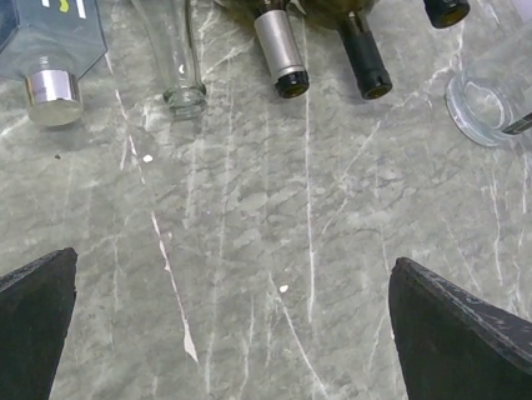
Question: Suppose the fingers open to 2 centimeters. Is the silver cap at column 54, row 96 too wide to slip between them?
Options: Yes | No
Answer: Yes

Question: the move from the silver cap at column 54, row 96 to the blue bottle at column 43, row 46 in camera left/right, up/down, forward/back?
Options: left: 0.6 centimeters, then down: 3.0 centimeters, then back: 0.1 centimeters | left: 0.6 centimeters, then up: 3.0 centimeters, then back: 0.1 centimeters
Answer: left: 0.6 centimeters, then up: 3.0 centimeters, then back: 0.1 centimeters

